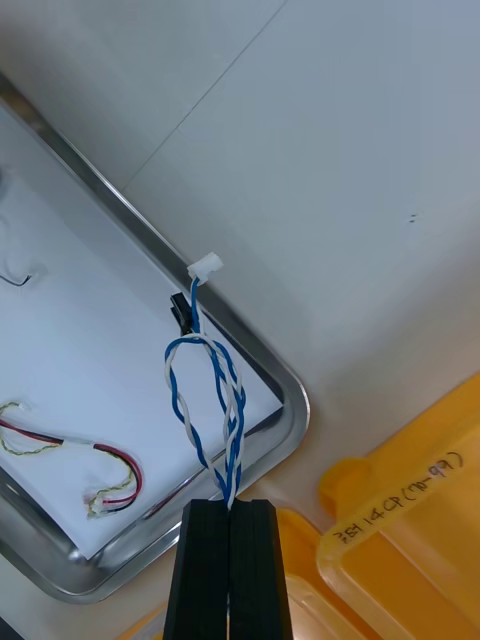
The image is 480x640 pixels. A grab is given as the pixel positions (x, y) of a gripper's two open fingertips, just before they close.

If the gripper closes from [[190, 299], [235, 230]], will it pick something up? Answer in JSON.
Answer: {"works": true}

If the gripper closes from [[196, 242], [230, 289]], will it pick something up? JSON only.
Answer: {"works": true}

